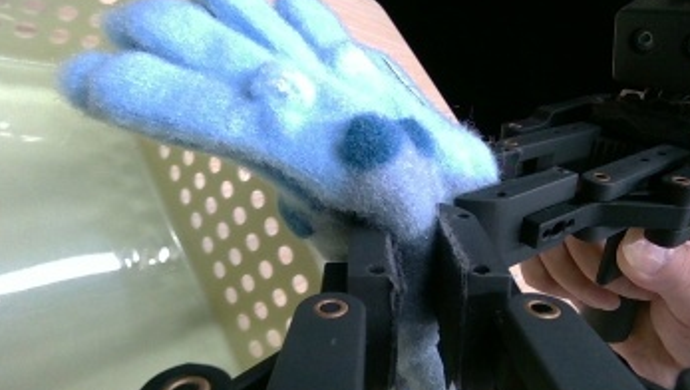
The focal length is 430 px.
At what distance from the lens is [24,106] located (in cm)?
23.1

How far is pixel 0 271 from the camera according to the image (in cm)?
18.7

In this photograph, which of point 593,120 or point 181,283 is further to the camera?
point 181,283

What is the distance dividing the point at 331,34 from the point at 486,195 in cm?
5.7

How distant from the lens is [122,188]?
0.242 metres

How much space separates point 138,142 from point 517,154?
21.4cm

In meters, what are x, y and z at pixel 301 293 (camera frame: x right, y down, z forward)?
(-0.020, 0.045, 0.196)

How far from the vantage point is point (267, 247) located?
20.6 centimetres

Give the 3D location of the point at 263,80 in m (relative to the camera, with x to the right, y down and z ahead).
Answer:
(-0.017, -0.024, 0.092)

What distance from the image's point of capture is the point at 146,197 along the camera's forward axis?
249mm

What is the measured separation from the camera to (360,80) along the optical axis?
0.106 meters

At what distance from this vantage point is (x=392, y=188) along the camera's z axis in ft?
0.309

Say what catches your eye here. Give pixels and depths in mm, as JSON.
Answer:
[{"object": "cuff", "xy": [412, 273], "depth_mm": 95}]

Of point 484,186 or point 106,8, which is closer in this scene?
point 484,186

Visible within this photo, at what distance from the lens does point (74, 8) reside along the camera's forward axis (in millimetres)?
233

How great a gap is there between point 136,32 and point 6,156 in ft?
0.552

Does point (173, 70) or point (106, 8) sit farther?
point (106, 8)
